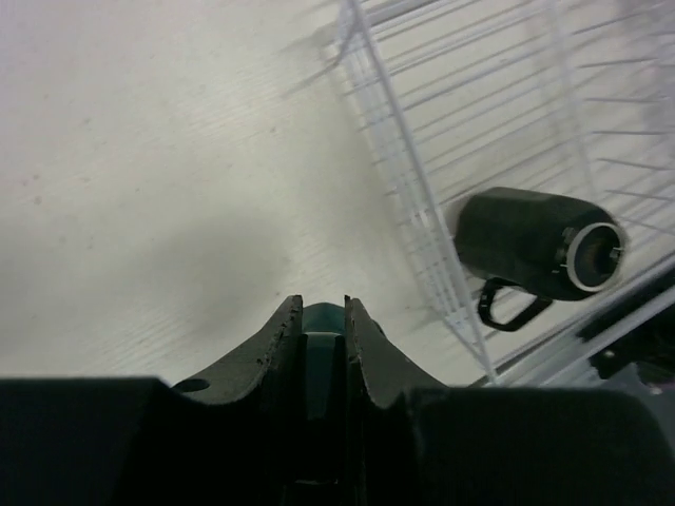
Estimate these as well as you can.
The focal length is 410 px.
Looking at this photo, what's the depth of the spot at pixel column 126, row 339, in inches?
roughly 12.6 in
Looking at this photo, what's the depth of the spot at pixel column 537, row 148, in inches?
roughly 15.7 in
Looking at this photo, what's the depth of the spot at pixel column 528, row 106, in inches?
roughly 15.3 in
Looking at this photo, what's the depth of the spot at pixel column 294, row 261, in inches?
roughly 13.8 in
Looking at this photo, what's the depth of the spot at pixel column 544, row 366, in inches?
roughly 17.6 in
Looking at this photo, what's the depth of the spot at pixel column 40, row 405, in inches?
roughly 1.2 in
